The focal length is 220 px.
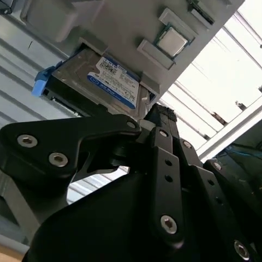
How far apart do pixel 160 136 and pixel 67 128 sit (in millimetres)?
51

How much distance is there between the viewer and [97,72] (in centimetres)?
24.1

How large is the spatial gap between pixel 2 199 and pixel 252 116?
37.5 centimetres

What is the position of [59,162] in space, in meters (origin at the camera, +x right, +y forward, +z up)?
(-0.024, 0.076, -0.011)

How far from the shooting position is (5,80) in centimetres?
35.8

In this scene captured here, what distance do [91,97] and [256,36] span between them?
253mm

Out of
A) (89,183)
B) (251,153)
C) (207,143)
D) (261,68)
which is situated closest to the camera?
(261,68)

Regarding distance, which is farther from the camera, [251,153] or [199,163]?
[251,153]

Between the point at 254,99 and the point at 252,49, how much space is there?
0.082 metres

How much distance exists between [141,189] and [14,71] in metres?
0.343

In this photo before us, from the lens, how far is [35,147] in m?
0.077

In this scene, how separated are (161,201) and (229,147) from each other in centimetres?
140.8

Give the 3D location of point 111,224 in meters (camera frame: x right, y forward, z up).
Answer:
(-0.006, 0.067, -0.029)

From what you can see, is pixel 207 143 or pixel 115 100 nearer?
pixel 115 100

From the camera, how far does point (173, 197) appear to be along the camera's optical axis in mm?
77

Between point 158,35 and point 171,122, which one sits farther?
point 158,35

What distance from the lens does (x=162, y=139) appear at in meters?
0.119

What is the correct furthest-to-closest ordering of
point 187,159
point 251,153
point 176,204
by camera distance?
point 251,153
point 187,159
point 176,204

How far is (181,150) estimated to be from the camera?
121 mm

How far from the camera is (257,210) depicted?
9.3 centimetres

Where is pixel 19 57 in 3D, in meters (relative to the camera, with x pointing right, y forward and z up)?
(-0.168, 0.337, 0.110)

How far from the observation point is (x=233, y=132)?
0.373m

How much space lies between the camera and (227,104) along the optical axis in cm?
34.6
